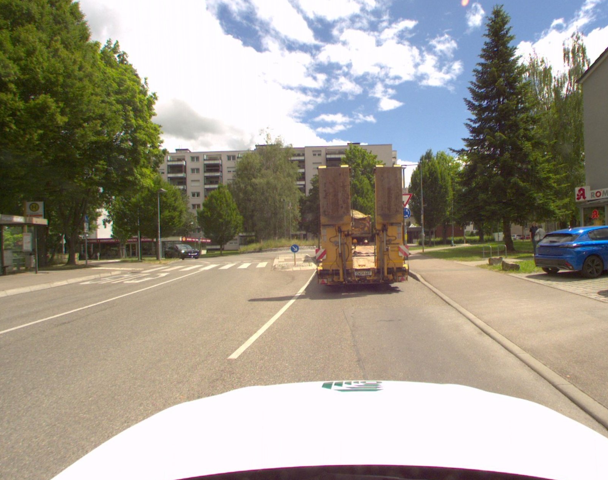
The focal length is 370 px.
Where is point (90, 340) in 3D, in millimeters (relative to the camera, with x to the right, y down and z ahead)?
(-3220, 1534, 6131)

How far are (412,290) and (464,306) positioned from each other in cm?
266

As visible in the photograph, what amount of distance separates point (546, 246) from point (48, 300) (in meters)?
14.1

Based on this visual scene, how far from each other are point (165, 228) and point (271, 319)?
88.1ft

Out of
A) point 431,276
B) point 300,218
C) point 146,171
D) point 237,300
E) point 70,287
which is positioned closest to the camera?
point 237,300

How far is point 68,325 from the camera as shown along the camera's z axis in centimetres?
735

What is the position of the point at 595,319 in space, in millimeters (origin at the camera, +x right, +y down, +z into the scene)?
(4692, 1251, 5393)

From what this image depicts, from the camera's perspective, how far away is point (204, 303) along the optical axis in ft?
30.3

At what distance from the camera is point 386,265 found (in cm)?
985

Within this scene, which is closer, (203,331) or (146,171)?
(203,331)

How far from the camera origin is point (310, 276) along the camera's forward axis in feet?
48.5

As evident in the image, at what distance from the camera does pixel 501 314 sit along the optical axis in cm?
638

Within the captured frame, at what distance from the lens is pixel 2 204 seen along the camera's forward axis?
18020 millimetres

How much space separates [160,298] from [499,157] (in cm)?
2333

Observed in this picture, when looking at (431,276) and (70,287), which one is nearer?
(431,276)

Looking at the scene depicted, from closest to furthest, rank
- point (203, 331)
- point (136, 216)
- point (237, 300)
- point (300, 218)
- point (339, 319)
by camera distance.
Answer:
point (203, 331)
point (339, 319)
point (237, 300)
point (136, 216)
point (300, 218)

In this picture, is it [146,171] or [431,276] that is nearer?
[431,276]

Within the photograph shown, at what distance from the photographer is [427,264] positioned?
16.5m

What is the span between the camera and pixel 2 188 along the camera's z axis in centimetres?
1831

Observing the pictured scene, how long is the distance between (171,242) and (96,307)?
61004mm

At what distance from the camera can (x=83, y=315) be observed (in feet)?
27.2

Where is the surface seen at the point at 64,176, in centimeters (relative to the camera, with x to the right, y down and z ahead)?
(-1195, -317, 2049)

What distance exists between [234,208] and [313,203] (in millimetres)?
12697
